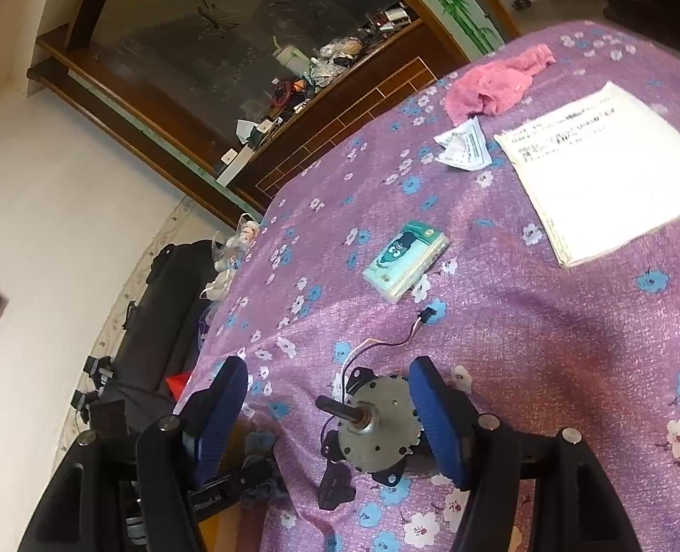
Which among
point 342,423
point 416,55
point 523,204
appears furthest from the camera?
point 416,55

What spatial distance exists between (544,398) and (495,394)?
0.032 meters

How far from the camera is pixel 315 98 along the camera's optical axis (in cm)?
100.6

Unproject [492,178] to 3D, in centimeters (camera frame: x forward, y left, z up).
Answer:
(26.2, -15.1, 9.6)

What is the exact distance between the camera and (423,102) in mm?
475

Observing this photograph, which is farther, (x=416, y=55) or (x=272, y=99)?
(x=272, y=99)

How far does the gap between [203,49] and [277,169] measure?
0.743 metres

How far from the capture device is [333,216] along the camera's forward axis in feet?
1.533

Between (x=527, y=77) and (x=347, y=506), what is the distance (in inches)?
20.71

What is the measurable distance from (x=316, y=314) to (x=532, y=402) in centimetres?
21.8

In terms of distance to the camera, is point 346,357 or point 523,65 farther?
point 523,65

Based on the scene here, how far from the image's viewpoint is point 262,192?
4.888 feet

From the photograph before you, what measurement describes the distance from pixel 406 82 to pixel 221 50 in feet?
2.837

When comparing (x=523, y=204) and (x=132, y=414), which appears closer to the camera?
(x=523, y=204)

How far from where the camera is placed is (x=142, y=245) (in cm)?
147.9

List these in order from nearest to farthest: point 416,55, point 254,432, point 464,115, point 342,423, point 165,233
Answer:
point 342,423
point 254,432
point 464,115
point 416,55
point 165,233

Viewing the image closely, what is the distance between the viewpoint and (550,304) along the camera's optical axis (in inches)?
6.24

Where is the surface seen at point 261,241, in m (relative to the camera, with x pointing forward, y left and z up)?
(0.652, 0.172, 0.076)

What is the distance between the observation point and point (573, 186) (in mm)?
186

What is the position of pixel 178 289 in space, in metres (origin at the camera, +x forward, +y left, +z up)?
(1.344, 0.794, -0.065)

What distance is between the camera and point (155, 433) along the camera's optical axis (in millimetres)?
64

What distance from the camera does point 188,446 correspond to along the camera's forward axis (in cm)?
6.5

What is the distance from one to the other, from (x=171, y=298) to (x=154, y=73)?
1223 millimetres
